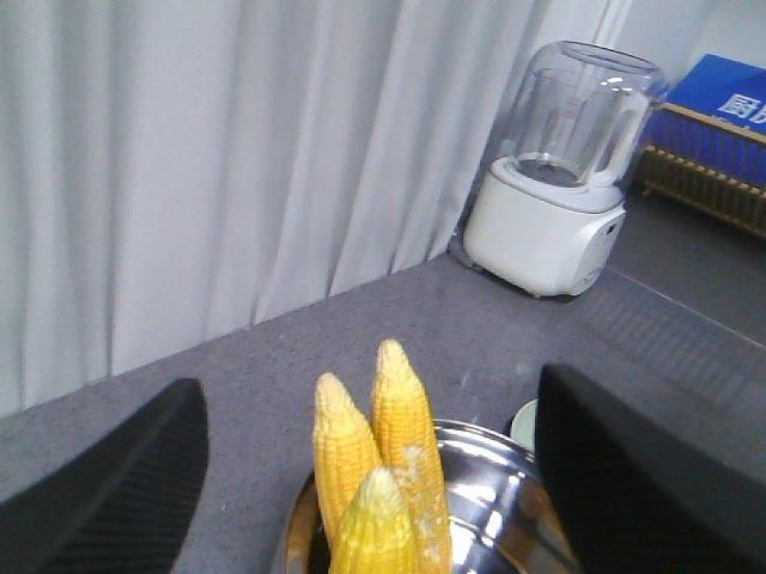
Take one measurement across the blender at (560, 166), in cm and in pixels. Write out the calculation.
Actual size ≈ 20.1 cm
Endpoints: (506, 145), (622, 190)
Apparent size = √((622 - 506)² + (190 - 145)²) = 124 px
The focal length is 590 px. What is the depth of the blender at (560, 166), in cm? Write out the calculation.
Depth = focal length × actual size / apparent size = 590 × 20.1 / 124 = 95.6 cm
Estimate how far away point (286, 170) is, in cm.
66.3
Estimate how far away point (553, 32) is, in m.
0.923
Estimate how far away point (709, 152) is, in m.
1.265
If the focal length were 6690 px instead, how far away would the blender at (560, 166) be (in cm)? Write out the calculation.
Depth = focal length × actual size / apparent size = 6690 × 20.1 / 124 = 1084.4 cm
